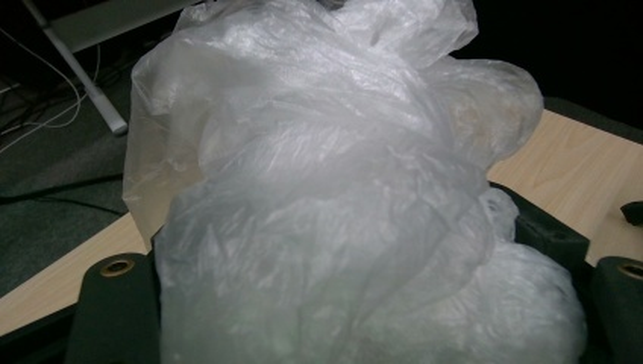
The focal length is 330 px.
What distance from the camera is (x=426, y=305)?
0.06 m

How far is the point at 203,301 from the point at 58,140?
187.6 centimetres

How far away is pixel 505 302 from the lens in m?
0.06

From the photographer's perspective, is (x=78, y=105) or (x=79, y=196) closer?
(x=79, y=196)

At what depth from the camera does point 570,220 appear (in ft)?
1.15

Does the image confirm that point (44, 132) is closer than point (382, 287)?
No

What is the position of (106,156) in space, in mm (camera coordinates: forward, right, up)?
(1402, -921, 109)

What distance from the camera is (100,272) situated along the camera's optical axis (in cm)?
6.7

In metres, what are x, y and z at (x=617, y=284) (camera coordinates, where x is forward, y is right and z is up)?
(0.063, 0.057, -0.020)

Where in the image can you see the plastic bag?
(326, 197)

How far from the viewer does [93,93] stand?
5.266 feet

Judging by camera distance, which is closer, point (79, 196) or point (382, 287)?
point (382, 287)

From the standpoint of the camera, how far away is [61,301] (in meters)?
0.34

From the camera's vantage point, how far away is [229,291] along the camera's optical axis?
0.06 metres

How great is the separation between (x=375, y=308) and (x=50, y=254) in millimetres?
1444

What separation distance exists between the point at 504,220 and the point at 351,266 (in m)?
0.04

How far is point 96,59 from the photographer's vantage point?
5.703 feet

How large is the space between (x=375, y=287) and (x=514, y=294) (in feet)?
0.10
